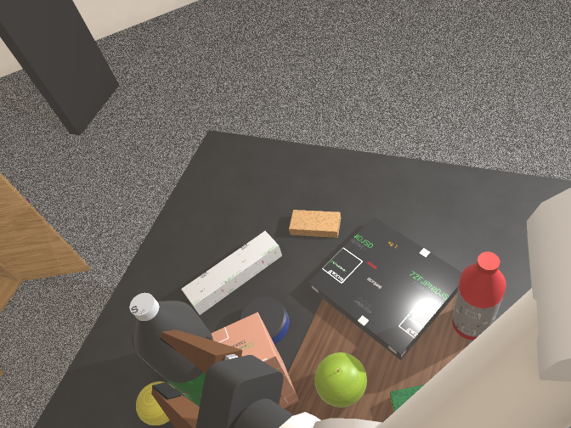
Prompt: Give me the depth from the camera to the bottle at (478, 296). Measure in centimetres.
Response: 71.8 centimeters

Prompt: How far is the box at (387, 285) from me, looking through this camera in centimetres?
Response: 89.1 centimeters

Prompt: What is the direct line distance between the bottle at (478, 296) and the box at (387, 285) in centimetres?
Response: 19.9 centimeters

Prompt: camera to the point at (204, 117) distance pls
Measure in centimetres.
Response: 266.2 centimeters

